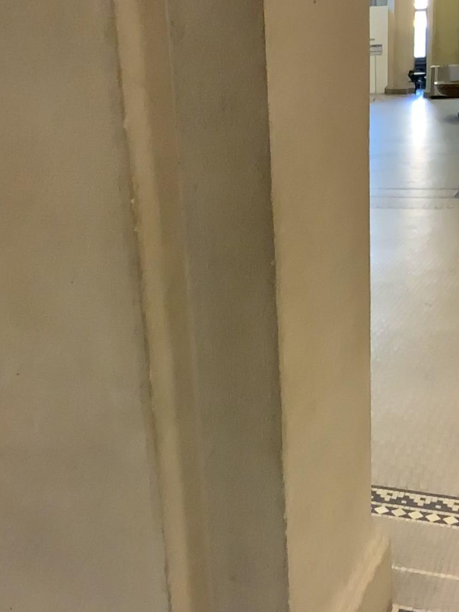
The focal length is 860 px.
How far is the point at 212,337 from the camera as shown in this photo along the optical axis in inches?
64.7

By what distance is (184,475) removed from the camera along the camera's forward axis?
66.3 inches

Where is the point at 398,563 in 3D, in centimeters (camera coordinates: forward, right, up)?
(268, 54, -82)

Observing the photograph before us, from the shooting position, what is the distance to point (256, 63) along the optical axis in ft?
5.02

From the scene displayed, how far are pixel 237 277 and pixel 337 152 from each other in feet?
1.53

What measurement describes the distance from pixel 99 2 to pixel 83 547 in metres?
1.01

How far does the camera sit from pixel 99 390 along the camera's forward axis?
1575mm

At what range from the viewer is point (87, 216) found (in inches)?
58.5

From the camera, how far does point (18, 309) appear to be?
63.2 inches

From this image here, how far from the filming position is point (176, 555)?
168 cm

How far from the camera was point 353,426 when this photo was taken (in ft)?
7.00

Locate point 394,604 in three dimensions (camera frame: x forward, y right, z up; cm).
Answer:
(248, 48, -88)

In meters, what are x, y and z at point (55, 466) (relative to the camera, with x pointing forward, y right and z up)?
(1.68, -0.34, -0.31)

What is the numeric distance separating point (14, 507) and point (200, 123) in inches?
33.6

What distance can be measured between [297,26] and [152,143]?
13.9 inches

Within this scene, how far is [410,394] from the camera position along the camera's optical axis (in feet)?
13.0
